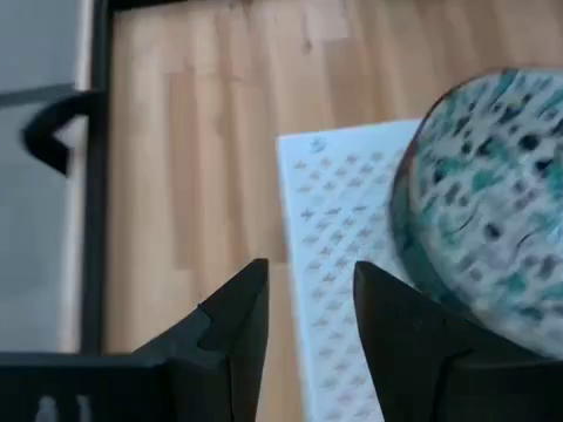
The spot at (455,393) sits 5.8 cm from the camera.
From the lens, the spot at (391,65) is about 40.7 cm away.
The spot at (208,227) is at a depth of 36.6 cm.
The range offset of the spot at (4,148) beyond the spot at (80,225) is 102.1 cm.
Along the camera's viewing axis, the spot at (245,339) is 6.5 cm out.
The z-distance from the camera to the spot at (359,215) is 22.0 cm.
